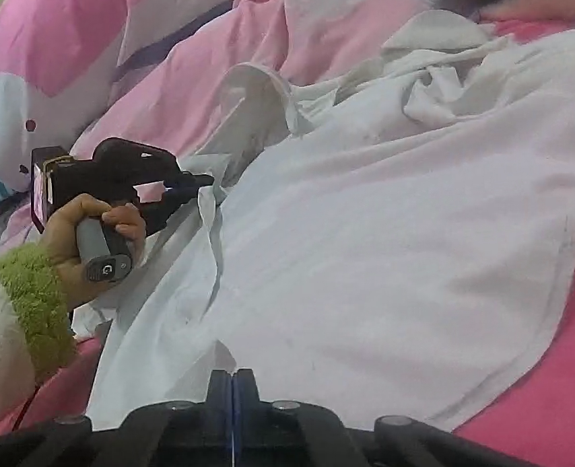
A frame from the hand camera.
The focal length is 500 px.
Looking through the camera, pixel [162, 8] is about 0.687 m away.
The image puts pixel [362, 347] at a depth of 0.224 m.
The camera sees pixel [510, 87] at a depth of 0.316 m.
Looking at pixel [145, 163] and pixel [172, 74], what sits nearer the lens is pixel [145, 163].
Pixel [9, 221] sits 0.866 m from the camera.
In camera coordinates, pixel [567, 121] has a depth of 0.251 m.
